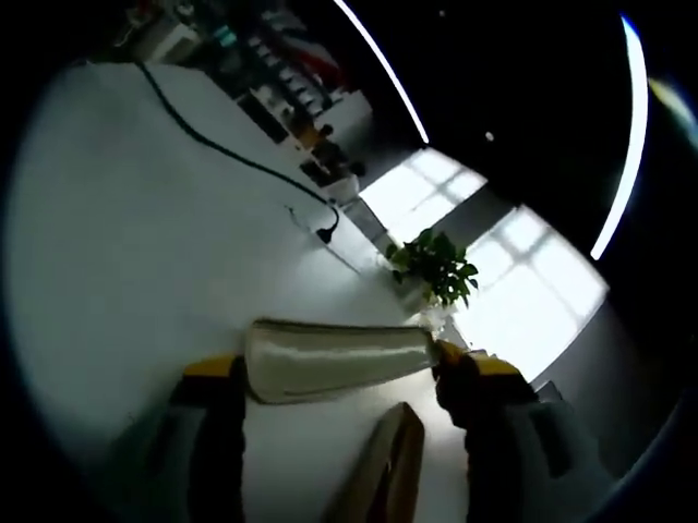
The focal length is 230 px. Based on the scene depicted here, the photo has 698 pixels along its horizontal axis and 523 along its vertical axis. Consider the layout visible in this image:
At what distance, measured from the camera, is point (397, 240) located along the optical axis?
11.364ft

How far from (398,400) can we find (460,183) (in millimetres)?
3738

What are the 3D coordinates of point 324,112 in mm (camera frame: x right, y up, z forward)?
(-691, 3214, 4286)

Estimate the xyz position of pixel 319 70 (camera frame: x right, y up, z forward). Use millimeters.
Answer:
(-781, 3999, 3591)

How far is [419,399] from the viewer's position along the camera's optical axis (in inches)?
12.55

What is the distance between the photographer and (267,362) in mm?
122

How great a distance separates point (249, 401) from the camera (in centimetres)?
10.0

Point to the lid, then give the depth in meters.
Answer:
(327, 360), 0.163 meters

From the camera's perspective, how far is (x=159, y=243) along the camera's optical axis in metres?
0.108

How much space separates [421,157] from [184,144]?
4560 millimetres

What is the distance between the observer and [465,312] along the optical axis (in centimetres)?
241.9

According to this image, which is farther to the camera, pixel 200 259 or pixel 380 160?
pixel 380 160

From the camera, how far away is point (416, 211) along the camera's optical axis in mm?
3525

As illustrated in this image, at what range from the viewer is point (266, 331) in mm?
136

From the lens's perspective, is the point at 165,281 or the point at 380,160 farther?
the point at 380,160

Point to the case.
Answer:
[382, 479]

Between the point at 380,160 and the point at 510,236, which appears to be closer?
the point at 510,236

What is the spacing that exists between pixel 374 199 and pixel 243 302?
4166 mm

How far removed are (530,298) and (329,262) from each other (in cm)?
263.9
